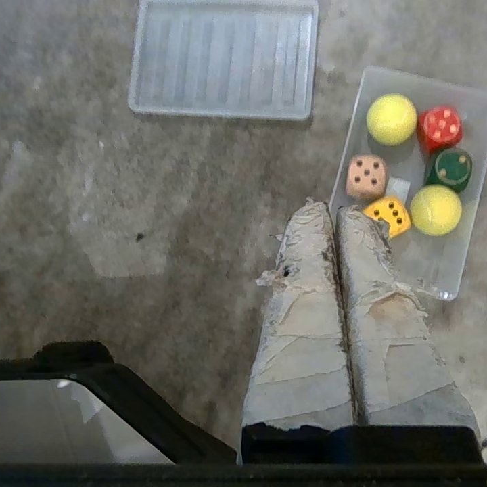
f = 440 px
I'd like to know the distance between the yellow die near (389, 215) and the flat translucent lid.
34.8 centimeters

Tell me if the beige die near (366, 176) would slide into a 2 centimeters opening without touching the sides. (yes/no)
no

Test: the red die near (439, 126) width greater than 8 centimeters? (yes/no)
no

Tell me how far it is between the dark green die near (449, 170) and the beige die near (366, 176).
10.7 centimeters

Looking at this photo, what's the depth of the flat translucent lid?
65.6 centimeters

